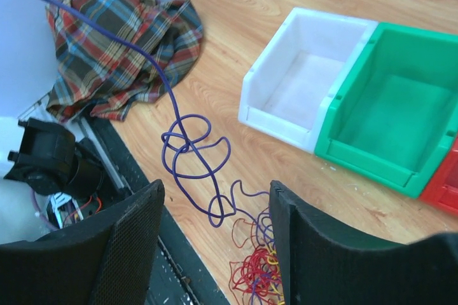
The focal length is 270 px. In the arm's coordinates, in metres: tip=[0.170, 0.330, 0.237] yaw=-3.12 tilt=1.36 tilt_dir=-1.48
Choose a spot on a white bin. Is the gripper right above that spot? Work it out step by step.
White bin: at (295, 76)
Where the gripper would land: (276, 247)
Offset right in the picture ≈ 0.053 m
Offset up in the picture ≈ 0.259 m
Picture right, in the arm's axes = (cos(yaw), sin(yaw)) = (cos(-3.12), sin(-3.12)) = (-1.000, -0.022)
Picture up, in the arm's axes = (-sin(yaw), cos(yaw)) = (0.022, -1.000)
Move = offset right × picture right + offset up × picture up = 0.053 × (-1.000, -0.022) + 0.259 × (0.022, -1.000) = (-0.047, -0.260) m
Goal = tip + move = (0.170, 0.330) + (-0.047, -0.260) = (0.123, 0.070) m
Length of the move = √((-0.047)² + (-0.260)²) = 0.264 m
Lined up (within 0.02 m)? 0.264 ≥ 0.02, so no
